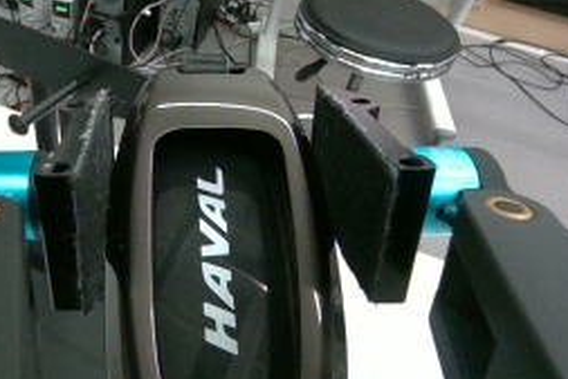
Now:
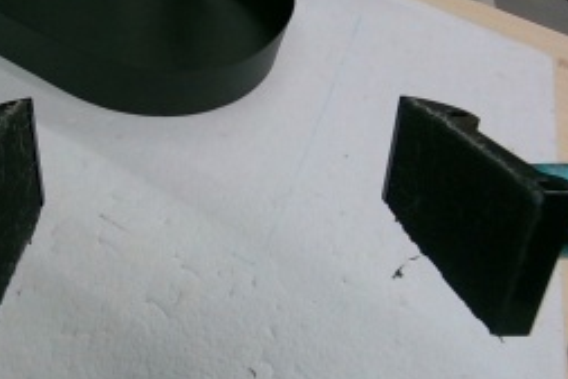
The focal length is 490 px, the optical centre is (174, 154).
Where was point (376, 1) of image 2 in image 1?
hidden
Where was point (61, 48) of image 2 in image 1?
out of view
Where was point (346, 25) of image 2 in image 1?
hidden
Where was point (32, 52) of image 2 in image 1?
out of view
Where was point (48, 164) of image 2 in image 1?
out of view
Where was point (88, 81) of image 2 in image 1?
out of view
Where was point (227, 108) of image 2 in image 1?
out of view
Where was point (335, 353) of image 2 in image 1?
out of view
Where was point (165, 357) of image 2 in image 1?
out of view
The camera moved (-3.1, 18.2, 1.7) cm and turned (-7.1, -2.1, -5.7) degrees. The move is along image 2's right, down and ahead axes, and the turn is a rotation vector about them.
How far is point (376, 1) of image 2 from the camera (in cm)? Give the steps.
Match in image 1: hidden, so can't triangulate
Depth by eye ≈ 33.2 cm
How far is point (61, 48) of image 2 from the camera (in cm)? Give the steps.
Match in image 1: out of view, so can't triangulate
Depth by eye ≈ 21.5 cm
